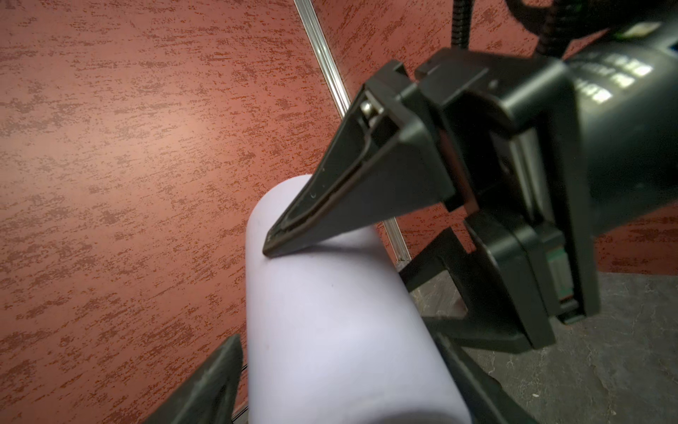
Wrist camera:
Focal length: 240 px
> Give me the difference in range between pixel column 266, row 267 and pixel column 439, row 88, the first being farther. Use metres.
0.023 m.
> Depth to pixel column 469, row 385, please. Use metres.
0.070 m.
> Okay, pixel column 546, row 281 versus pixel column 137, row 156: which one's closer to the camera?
Pixel column 546, row 281.
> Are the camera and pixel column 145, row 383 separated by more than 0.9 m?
No.
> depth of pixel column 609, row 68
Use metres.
0.068 m.
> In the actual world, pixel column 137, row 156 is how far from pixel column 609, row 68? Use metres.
0.617 m.
